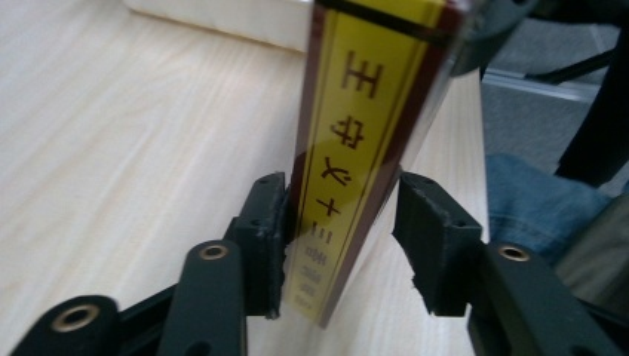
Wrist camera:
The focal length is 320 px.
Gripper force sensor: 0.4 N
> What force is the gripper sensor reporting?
The gripper sensor is reporting 0.4 N.
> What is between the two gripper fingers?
A yellow and dark red box is between the two gripper fingers.
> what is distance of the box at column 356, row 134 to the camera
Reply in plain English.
Seen from the camera, the box at column 356, row 134 lies at a depth of 2.8 in.
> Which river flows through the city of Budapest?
The Danube
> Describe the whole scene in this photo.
A black two-fingered gripper has a yellow and dark red box with Chinese characters between its fingers, above a pale wood-grain tabletop. A white object is partly visible at the top edge. On the right, past the table edge, there is blue denim-like fabric and a grey floor.
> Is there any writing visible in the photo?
Yes, there is writing visible.
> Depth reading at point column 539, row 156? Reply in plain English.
The camera is separated from point column 539, row 156 by 44.1 in.
